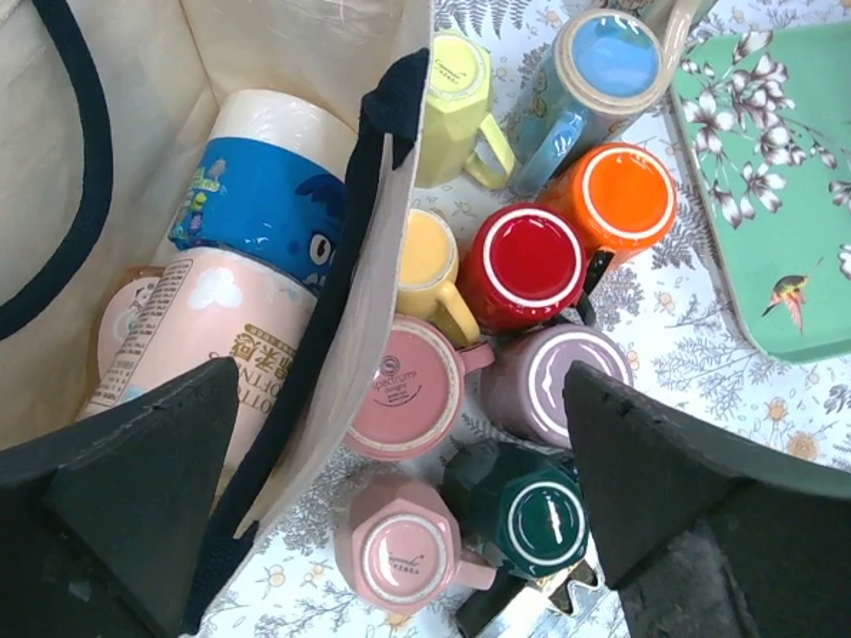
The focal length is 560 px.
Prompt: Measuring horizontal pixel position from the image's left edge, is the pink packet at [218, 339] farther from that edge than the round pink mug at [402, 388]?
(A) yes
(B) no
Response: (B)

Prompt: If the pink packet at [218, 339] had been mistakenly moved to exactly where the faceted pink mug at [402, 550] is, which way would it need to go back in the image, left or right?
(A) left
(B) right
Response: (A)

